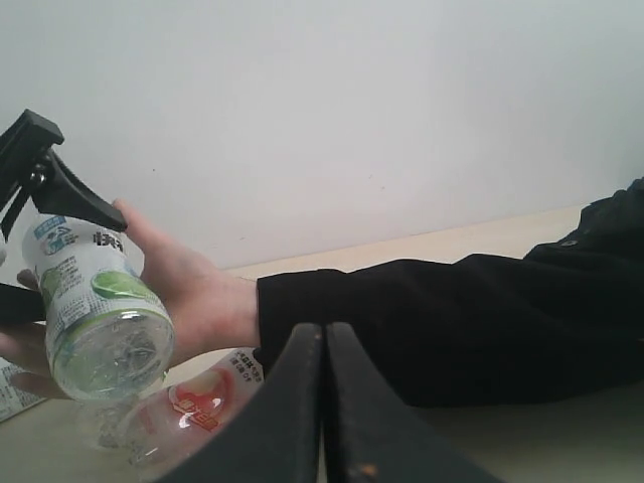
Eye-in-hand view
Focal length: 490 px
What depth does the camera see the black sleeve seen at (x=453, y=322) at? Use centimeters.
It's about 31.3 cm away.

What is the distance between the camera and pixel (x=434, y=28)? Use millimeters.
Around 583 mm.

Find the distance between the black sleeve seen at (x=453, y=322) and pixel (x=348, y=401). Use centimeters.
Around 24.6 cm, point to point.

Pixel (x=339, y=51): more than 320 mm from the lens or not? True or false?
true

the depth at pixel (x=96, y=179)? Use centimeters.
Roughly 62.4 cm.

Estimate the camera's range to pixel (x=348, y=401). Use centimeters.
It's roughly 8.2 cm from the lens.

